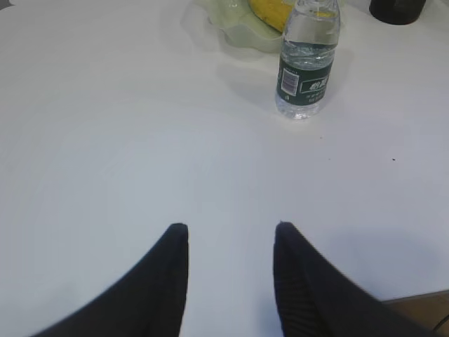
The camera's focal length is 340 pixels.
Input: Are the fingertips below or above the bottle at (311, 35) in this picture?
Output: below
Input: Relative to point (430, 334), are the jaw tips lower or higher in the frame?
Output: higher
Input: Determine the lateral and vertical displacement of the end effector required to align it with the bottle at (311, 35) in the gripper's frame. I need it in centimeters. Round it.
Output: 8 right; 6 up
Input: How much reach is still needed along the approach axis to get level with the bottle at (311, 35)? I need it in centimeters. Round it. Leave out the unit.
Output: 27
